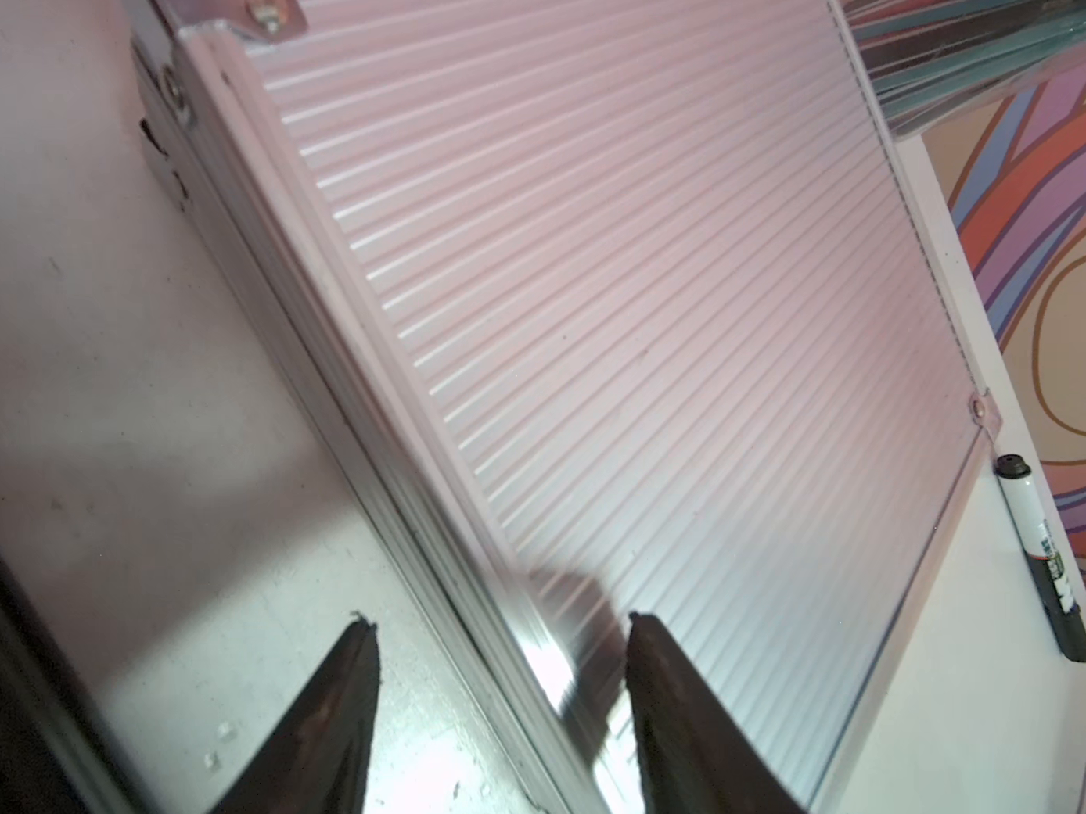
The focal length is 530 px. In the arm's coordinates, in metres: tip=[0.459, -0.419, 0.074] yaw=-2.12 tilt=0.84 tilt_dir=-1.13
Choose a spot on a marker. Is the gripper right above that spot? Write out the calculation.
Marker: at (1048, 569)
Spot straight below the gripper: (495, 652)
Offset right in the picture: about 0.442 m
Offset up in the picture: about -0.030 m, ignoring height (the point only appears above the landing spot because of the viewpoint)
Picture right, in the arm's axes = (cos(yaw), sin(yaw)) = (cos(-2.12), sin(-2.12)) = (-0.522, -0.853)
Picture up, in the arm's axes = (-sin(yaw), cos(yaw)) = (0.853, -0.522)
Move = offset right * picture right + offset up * picture up = 0.442 * (-0.522, -0.853) + (-0.030) * (0.853, -0.522) = (-0.256, -0.361) m
New position = tip + move = (0.459, -0.419) + (-0.256, -0.361) = (0.203, -0.780) m
Distance to move = sqrt((-0.256)^2 + (-0.361)^2) = 0.443 m
Lined up (within 0.02 m)? 0.443 >= 0.02, so no
